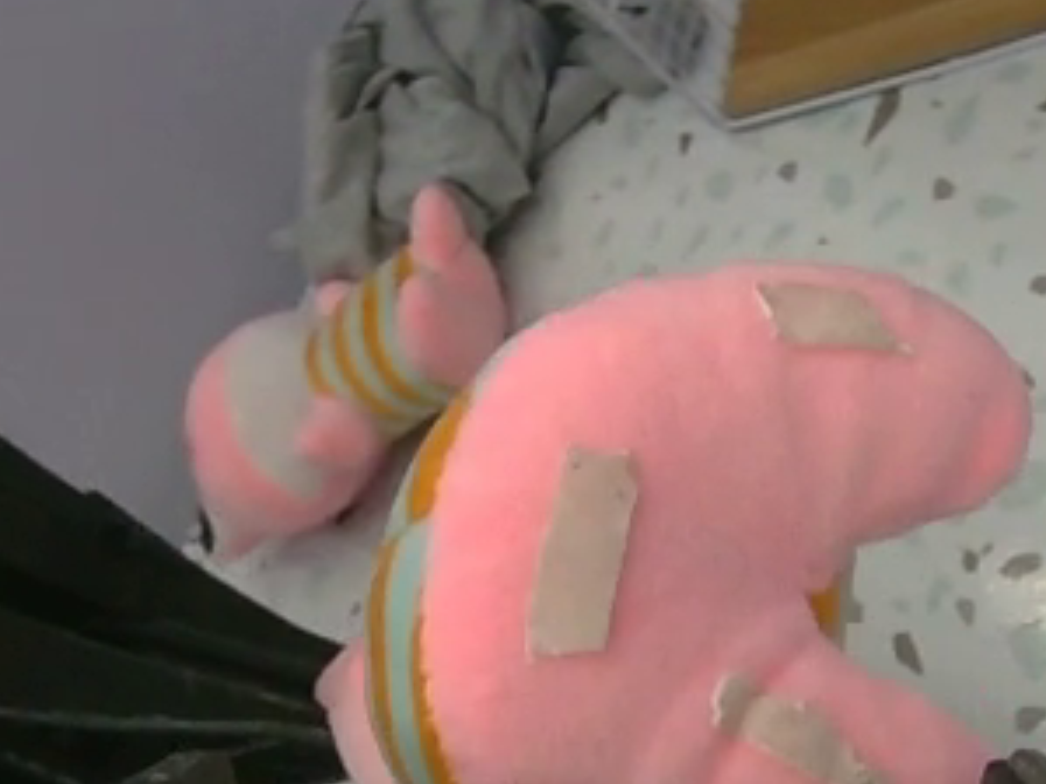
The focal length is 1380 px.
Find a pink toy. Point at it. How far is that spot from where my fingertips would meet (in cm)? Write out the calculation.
Where the fingertips would meet: at (602, 768), depth ≈ 14.9 cm
Pink toy: at (302, 397), depth ≈ 62.8 cm
Forward = object depth - fingertip depth = 62.8 - 14.9 = 47.9 cm
Right of the fingertips ≈ -14.1 cm
Down from the fingertips ≈ -11.1 cm
Distance = √(forward² + right² + down²) = √(47.9² + (-14.1)² + (-11.1)²) = 51.2 cm
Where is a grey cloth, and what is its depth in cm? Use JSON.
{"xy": [467, 64], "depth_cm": 65.2}
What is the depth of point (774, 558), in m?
0.162
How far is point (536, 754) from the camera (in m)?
0.152
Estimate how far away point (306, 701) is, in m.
0.274
